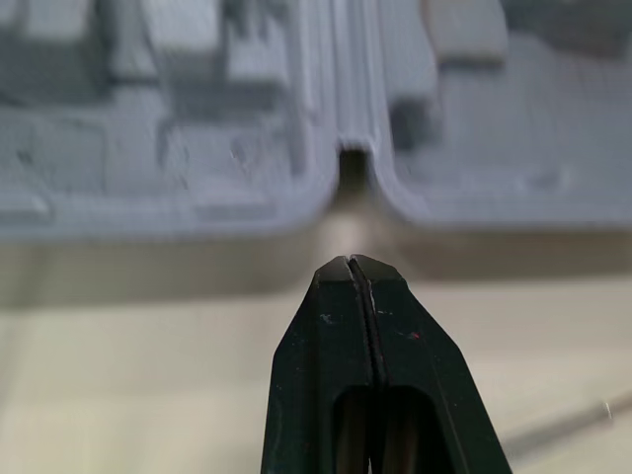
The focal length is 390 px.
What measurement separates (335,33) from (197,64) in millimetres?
35

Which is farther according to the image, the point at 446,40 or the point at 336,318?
the point at 446,40

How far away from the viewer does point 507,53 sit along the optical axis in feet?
0.365

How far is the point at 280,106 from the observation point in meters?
0.097

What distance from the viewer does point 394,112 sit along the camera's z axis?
101 millimetres

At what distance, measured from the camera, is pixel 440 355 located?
6.2 centimetres

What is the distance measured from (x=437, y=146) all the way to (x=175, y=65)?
0.069 meters

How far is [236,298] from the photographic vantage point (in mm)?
93

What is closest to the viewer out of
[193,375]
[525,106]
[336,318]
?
[336,318]

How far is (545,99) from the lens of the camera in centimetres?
11.4

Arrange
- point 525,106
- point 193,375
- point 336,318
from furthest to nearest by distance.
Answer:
point 525,106 → point 193,375 → point 336,318

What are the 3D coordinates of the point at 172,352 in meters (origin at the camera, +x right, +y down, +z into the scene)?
(-0.034, 0.027, 0.089)

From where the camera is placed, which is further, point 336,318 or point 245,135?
point 245,135

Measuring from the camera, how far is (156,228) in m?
0.082

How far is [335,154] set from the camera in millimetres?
95

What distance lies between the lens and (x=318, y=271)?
0.087 meters

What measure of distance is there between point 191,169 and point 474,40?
8.3 centimetres

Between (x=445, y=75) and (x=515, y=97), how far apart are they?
24mm

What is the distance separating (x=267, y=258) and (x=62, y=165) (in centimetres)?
5.0

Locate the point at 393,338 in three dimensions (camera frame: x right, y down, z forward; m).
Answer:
(0.012, 0.017, 0.064)

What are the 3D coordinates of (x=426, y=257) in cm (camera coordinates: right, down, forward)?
(2.9, 0.5, 10.4)

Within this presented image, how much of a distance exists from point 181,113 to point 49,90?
2.8 centimetres
